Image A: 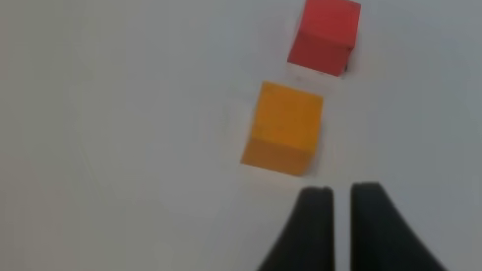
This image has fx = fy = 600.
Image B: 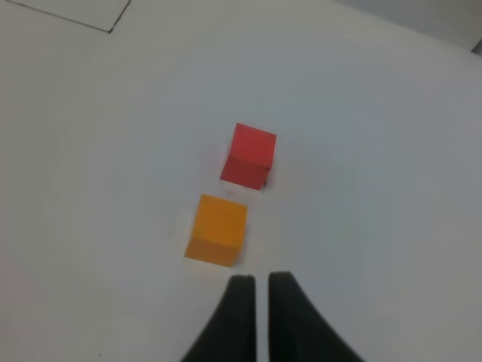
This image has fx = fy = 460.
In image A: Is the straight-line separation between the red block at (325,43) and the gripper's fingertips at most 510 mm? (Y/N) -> Y.
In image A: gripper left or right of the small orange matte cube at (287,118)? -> right
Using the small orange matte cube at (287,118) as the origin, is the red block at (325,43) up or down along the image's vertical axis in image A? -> up
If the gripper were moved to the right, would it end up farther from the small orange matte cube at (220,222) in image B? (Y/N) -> Y.
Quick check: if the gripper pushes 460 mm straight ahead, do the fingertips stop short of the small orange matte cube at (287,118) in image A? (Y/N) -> N.
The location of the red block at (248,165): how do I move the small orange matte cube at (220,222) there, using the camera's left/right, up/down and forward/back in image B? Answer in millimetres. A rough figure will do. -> 23 right; 46 up; 49 forward
